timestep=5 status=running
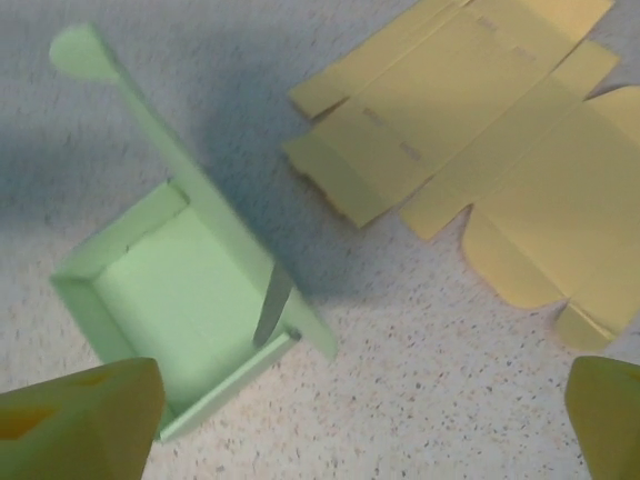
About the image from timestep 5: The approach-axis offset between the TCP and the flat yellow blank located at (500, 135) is 11 inches.
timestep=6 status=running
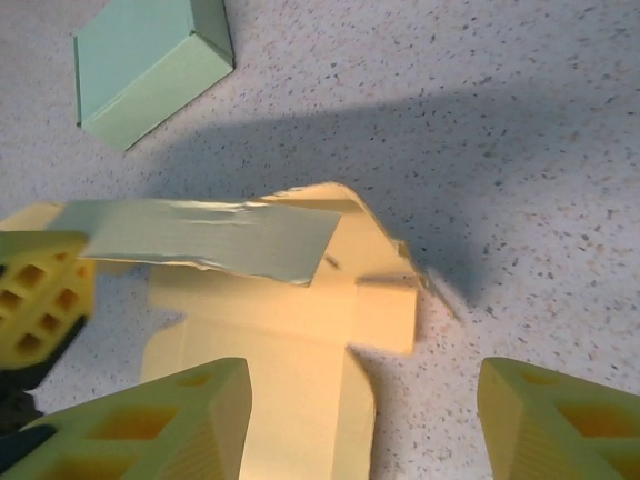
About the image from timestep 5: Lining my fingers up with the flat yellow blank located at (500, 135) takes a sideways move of 5 inches right.
